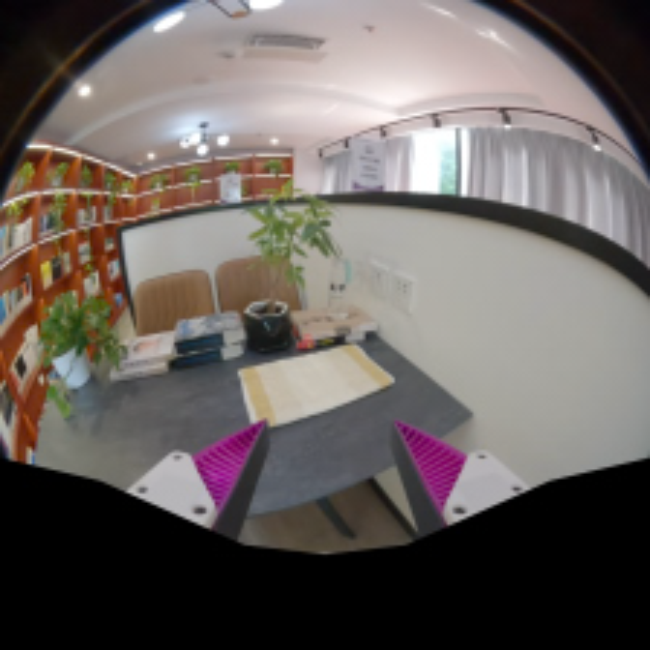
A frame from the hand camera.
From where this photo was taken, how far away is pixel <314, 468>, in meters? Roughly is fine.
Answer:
Close to 0.39 meters.
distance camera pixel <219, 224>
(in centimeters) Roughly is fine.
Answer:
The depth is 148 centimeters.
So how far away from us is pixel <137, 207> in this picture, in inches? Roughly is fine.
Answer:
That's 134 inches.
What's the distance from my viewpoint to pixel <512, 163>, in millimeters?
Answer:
I'd say 1276 millimeters.
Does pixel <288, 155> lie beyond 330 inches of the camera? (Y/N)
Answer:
N
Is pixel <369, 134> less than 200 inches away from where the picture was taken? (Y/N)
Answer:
Y
